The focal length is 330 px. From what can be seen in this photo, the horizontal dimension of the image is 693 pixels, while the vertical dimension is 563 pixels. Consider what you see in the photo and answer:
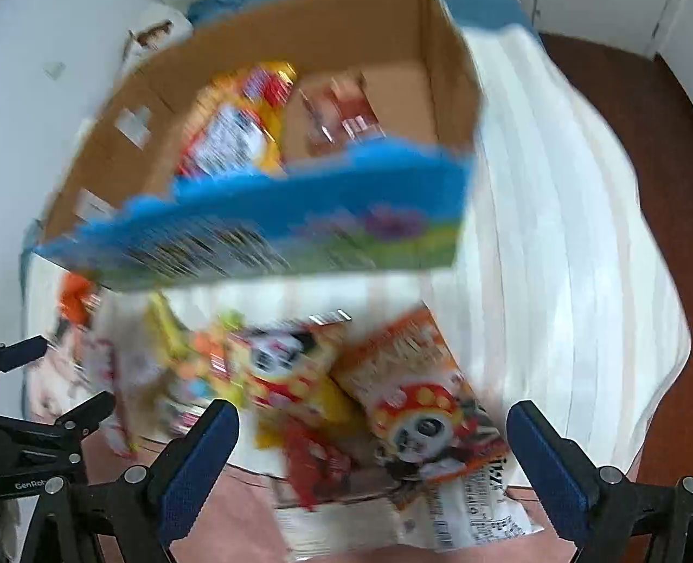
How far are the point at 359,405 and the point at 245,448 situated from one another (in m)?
0.10

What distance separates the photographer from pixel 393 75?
274 mm

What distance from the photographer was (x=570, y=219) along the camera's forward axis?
171 mm

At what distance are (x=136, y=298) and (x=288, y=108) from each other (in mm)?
230

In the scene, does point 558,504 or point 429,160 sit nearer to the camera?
point 558,504

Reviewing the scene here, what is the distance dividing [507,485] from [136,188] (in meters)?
0.43

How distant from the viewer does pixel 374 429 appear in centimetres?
19.3

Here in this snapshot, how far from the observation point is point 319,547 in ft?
0.59

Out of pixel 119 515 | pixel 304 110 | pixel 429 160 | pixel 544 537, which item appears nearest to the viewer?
pixel 119 515

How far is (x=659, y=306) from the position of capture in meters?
0.14

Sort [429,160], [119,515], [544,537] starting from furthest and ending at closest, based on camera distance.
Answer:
[544,537], [429,160], [119,515]

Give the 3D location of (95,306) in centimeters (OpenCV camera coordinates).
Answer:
(-28.2, 2.1, 29.8)

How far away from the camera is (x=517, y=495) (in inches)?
6.38

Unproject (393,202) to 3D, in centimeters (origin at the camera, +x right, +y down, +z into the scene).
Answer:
(1.9, -3.2, 13.3)

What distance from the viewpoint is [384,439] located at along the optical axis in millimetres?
188

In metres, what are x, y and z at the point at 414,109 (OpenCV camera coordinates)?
(0.055, -0.148, 0.258)

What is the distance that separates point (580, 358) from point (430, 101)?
23.4 centimetres

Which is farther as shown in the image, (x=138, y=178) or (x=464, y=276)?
(x=138, y=178)

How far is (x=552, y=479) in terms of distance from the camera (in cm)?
6.5

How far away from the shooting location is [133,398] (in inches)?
10.21

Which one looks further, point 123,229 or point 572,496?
point 123,229

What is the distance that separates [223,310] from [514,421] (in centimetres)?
21.2

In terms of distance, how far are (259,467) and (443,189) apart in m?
0.22
